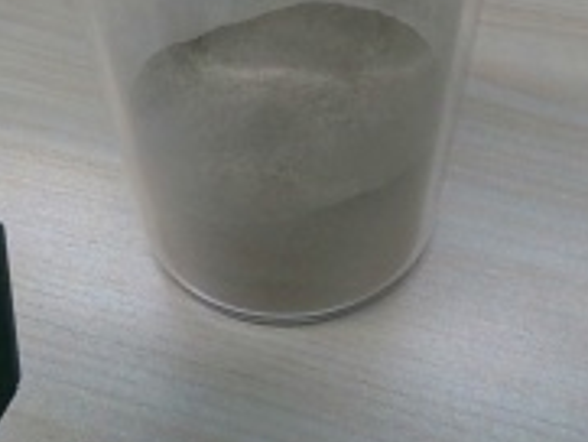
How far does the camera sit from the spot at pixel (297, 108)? approx. 9.4cm
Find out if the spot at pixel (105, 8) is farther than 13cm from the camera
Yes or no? no
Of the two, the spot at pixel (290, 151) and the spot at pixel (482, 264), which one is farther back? the spot at pixel (482, 264)
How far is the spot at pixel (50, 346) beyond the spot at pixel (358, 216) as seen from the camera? approx. 2.1cm
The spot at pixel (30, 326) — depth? approx. 13.9cm
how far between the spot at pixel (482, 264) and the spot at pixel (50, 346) approx. 8.8cm
